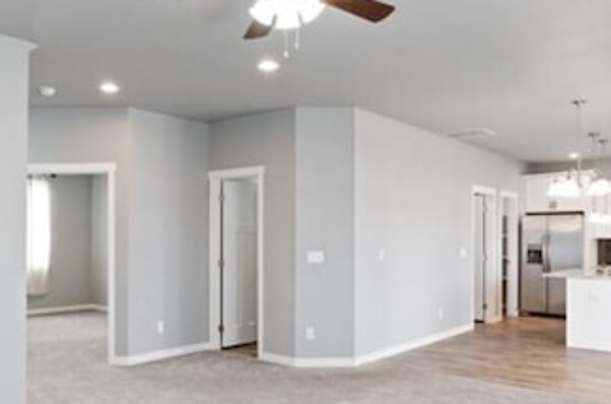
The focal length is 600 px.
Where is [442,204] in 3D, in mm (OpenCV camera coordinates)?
(1760, 54, 8097)

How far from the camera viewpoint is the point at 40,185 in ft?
32.0

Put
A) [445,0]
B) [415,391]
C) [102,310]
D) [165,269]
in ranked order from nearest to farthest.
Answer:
1. [445,0]
2. [415,391]
3. [165,269]
4. [102,310]

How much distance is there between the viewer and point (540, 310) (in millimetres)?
10131

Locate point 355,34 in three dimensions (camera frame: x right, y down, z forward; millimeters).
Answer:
(316, -1111, 4137)

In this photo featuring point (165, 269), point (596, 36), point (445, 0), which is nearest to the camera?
point (445, 0)

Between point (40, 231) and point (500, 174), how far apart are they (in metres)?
7.61

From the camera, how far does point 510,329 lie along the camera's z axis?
28.7 feet

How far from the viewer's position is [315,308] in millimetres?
6164

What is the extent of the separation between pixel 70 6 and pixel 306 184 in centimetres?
324

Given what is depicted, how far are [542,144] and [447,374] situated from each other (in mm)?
4413

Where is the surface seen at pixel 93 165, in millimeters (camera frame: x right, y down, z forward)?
(-2240, -385, 6102)

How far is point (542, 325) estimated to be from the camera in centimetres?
915

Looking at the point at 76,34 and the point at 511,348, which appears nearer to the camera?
the point at 76,34

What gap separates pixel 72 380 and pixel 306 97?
346 cm

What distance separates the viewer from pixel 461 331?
328 inches

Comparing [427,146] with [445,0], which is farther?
[427,146]

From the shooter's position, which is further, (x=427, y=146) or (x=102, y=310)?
(x=102, y=310)

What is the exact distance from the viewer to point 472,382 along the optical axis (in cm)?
554

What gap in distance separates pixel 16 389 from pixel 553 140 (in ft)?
24.4

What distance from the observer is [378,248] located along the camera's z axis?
6.66 m

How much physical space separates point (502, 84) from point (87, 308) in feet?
25.7

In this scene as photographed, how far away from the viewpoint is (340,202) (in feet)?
20.6
